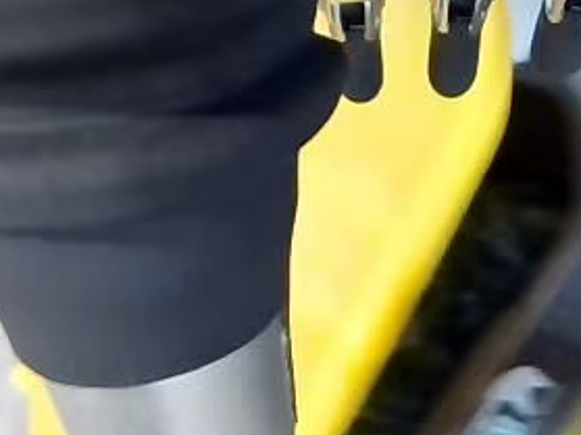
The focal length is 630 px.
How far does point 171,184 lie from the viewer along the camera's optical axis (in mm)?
56

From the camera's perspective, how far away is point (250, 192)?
0.061 m

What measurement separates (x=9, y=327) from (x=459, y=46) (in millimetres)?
160

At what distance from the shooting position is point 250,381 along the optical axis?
7.4 centimetres

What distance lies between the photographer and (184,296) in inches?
2.52

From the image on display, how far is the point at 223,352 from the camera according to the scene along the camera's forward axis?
7.0 cm

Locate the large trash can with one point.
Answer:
[469,294]

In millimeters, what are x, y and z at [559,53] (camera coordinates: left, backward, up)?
(-74, -166, 45)

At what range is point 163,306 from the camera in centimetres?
6.4

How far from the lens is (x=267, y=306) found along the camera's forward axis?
72 millimetres

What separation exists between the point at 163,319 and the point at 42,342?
0.042 ft

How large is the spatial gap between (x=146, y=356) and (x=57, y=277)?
1.2 cm

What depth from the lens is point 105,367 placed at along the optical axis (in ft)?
0.223

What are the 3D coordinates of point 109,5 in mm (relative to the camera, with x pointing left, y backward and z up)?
(13, -46, 15)

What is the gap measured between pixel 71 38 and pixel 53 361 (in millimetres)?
36
